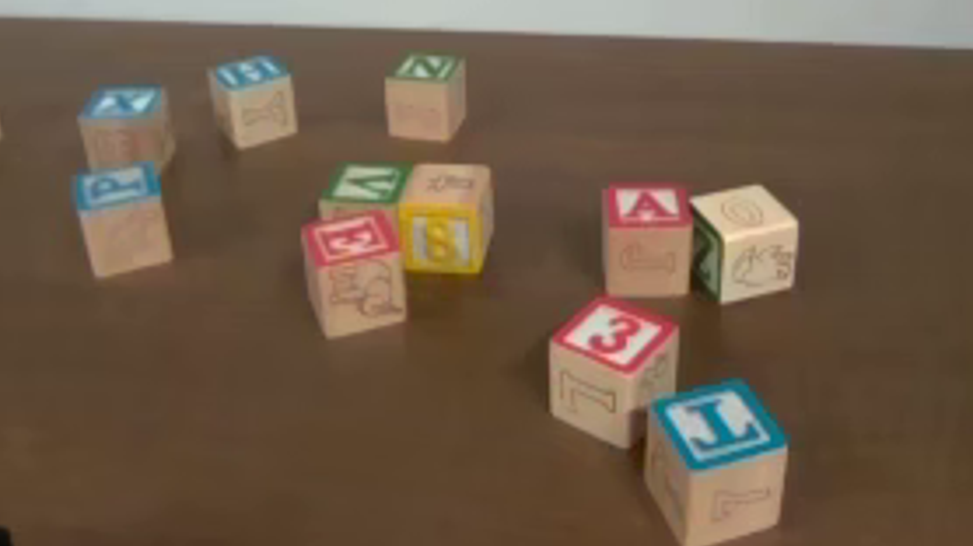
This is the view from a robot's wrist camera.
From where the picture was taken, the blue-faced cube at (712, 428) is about 31.5 centimetres away.
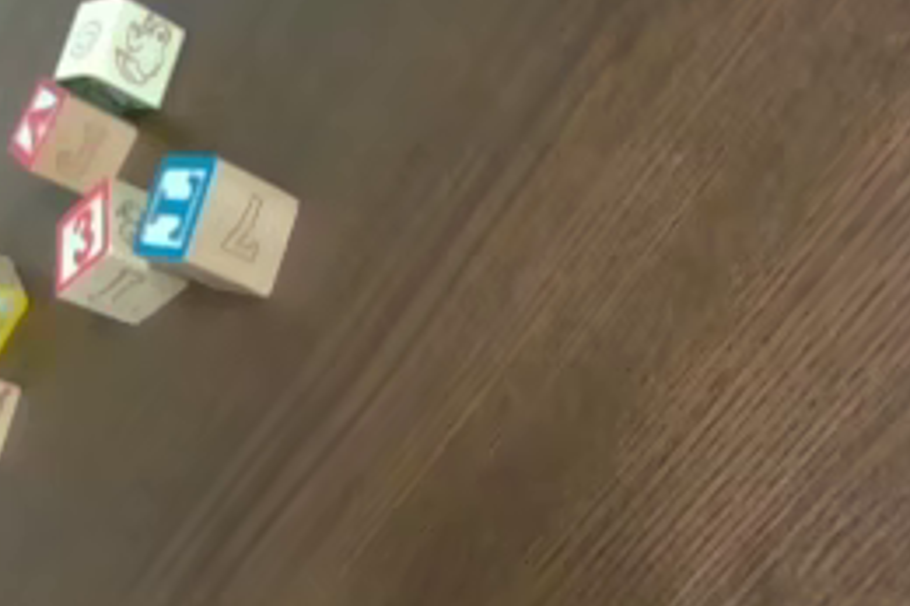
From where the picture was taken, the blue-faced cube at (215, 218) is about 30.7 centimetres away.
